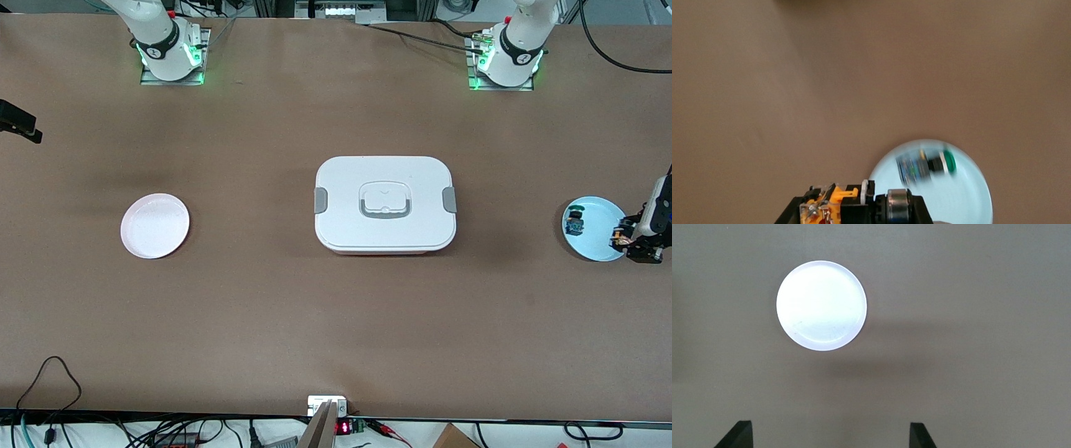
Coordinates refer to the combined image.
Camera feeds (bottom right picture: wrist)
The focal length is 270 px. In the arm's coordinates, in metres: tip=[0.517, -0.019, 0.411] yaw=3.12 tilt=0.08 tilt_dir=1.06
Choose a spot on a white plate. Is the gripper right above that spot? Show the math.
White plate: pixel (821, 305)
Where the gripper would land: (851, 323)
Offset right in the image: about -0.062 m
Offset up in the image: about 0.038 m
Image right, in the arm's axes = (cos(yaw), sin(yaw)) = (cos(3.12), sin(3.12)) = (-1.000, 0.022)
Image up, in the arm's axes = (-sin(yaw), cos(yaw)) = (-0.022, -1.000)
Move = offset right * image right + offset up * image up = -0.062 * (-1.000, 0.022) + 0.038 * (-0.022, -1.000) = (0.061, -0.039) m
New position = tip + move = (0.517, -0.019) + (0.061, -0.039) = (0.578, -0.058) m
Distance to move = sqrt(0.061^2 + (-0.039)^2) = 0.072 m
Lined up (within 0.02 m)? 0.072 >= 0.02, so no
